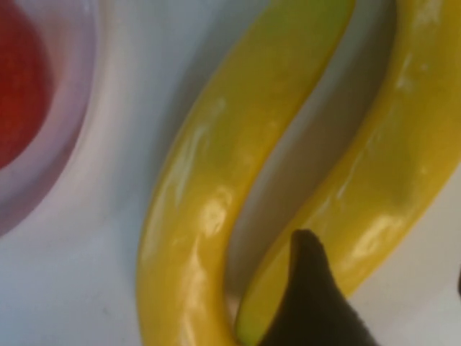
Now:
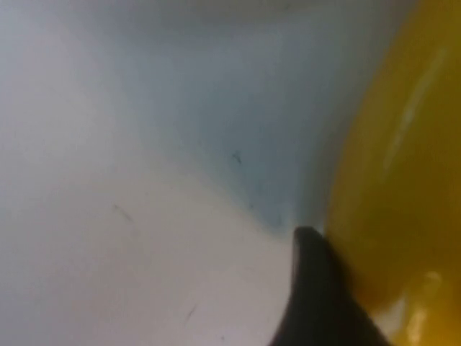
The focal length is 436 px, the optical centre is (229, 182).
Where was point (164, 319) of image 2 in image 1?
out of view
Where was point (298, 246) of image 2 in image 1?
on the gripper
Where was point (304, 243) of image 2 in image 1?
on the gripper
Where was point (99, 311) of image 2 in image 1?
out of view
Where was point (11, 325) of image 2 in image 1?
out of view
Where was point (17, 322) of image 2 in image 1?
out of view
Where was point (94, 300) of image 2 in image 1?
out of view
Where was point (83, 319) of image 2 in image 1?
out of view
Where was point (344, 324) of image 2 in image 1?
on the gripper
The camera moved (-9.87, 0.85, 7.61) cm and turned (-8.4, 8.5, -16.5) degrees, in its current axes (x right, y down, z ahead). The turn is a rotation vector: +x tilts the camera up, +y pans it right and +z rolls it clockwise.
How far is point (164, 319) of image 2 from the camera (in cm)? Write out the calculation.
Same point in image 1: out of view, so can't triangulate
Depth ≈ 16.2 cm
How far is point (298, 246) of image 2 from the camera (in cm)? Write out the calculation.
Same point in image 1: it moves with the camera, so can't triangulate
Depth ≈ 11.0 cm
